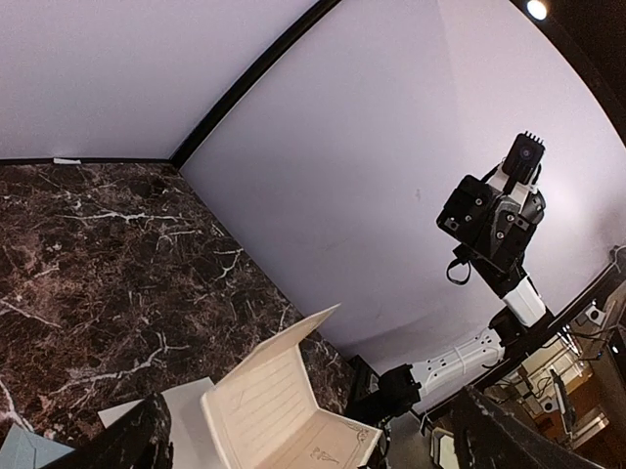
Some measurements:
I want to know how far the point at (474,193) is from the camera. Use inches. 12.5 in
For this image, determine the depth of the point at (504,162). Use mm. 316 mm
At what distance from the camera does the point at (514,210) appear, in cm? 28.6 cm
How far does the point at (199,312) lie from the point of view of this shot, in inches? 20.9 in
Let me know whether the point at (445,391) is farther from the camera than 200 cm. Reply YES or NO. NO
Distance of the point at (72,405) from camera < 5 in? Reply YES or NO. NO
